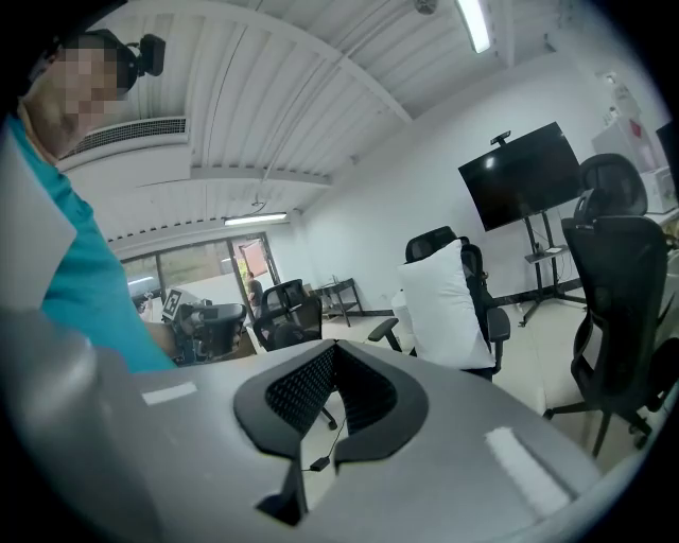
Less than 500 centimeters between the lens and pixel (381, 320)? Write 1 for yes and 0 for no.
1
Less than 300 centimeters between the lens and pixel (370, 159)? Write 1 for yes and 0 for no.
1
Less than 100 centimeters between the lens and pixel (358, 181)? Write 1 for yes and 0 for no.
0
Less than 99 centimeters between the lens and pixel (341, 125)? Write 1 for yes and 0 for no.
0
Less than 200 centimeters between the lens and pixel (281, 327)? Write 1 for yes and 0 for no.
1
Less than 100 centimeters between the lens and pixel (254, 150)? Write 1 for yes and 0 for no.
0
